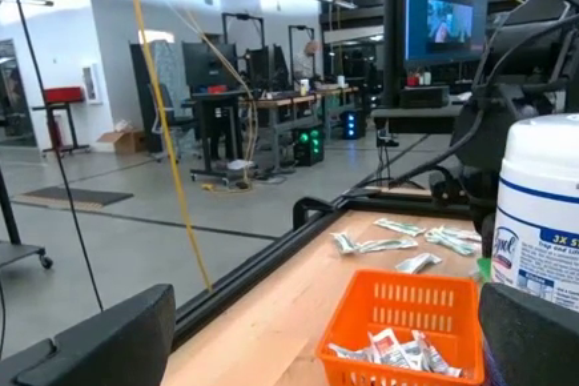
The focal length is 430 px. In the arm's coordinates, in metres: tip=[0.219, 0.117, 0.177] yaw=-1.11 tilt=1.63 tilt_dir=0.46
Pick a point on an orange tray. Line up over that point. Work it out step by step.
Orange tray: at (409, 352)
Spot straight below the gripper: below the picture
Error right in the picture ≈ 0.080 m
Error up in the picture ≈ 0.215 m
Picture right, in the arm's axes = (cos(yaw), sin(yaw)) = (cos(-1.11), sin(-1.11)) = (0.445, -0.896)
Picture up, in the arm's axes = (-sin(yaw), cos(yaw)) = (0.896, 0.445)
Move = error right · picture right + error up · picture up = 0.080 · (0.445, -0.896) + 0.215 · (0.896, 0.445) = (0.228, 0.024) m
New position = tip + move = (0.219, 0.117) + (0.228, 0.024) = (0.447, 0.141) m
Length of the move = √(0.228² + 0.024²) = 0.229 m
Already lined up (within 0.02 m)? 0.229 ≥ 0.02, so no
